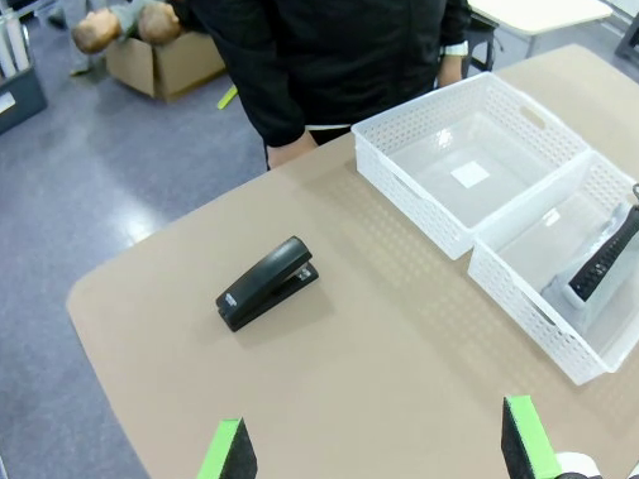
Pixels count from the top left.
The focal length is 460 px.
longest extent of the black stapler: 114 mm
